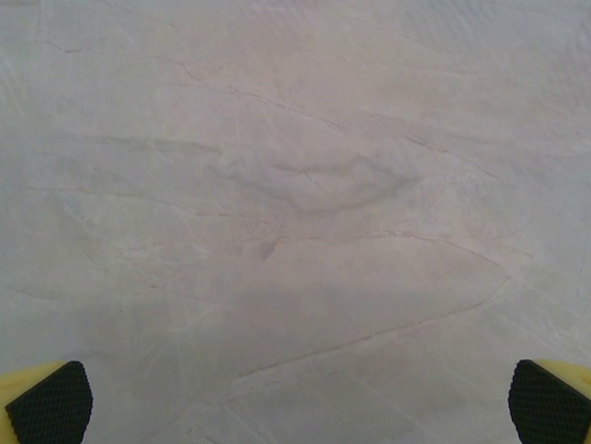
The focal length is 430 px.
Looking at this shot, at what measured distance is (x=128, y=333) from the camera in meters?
0.153

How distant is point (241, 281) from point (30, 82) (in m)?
0.168

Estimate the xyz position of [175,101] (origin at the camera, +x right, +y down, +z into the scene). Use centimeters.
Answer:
(-6.4, -6.4, 23.0)

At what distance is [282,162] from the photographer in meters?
0.210

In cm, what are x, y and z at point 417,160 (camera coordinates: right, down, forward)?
(6.2, -3.1, 22.0)

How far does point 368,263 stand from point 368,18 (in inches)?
8.07

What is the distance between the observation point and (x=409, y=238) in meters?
0.189

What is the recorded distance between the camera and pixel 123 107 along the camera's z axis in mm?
223

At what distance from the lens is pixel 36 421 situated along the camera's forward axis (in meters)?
0.076

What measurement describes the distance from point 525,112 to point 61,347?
0.862 feet

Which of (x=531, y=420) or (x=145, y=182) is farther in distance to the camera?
(x=145, y=182)

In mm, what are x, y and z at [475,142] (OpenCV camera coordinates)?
(97, -43, 232)

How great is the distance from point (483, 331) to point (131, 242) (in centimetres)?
14.3

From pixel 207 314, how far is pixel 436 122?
0.163 metres

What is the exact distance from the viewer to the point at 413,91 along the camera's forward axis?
0.255m

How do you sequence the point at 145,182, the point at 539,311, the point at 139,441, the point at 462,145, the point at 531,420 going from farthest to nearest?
the point at 462,145 → the point at 145,182 → the point at 539,311 → the point at 139,441 → the point at 531,420

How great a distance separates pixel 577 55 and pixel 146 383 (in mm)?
332

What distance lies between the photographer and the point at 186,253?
0.174 metres

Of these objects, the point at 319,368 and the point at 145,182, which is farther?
the point at 145,182

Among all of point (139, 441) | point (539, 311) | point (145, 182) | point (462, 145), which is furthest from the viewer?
point (462, 145)

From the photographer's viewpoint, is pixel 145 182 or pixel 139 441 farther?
pixel 145 182

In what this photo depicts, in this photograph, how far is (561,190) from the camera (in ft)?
0.709

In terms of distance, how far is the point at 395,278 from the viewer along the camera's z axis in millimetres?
176
